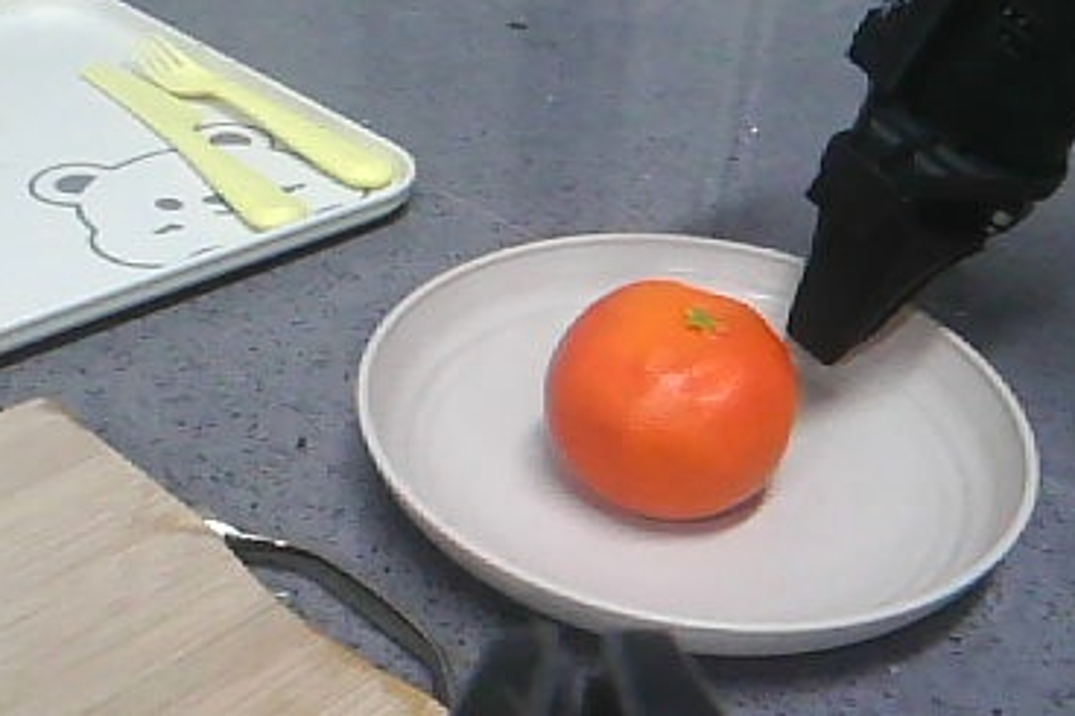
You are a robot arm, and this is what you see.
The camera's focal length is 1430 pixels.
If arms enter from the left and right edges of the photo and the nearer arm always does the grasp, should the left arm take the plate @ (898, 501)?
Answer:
no
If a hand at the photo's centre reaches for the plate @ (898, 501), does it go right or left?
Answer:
right
